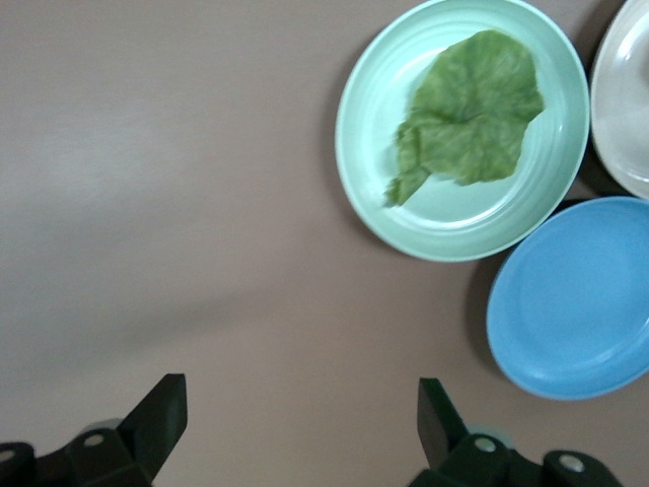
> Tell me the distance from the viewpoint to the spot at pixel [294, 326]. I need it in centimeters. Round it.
Roughly 37cm from the viewpoint.
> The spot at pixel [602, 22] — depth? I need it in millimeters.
311mm, roughly.
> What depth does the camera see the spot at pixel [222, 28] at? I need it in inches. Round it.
The spot at pixel [222, 28] sits about 12in away.
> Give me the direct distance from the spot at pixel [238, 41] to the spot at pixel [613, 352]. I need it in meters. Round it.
Roughly 0.45m in a straight line.
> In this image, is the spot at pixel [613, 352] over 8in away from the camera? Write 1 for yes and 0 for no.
1
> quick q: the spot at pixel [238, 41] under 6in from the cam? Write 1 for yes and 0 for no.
0
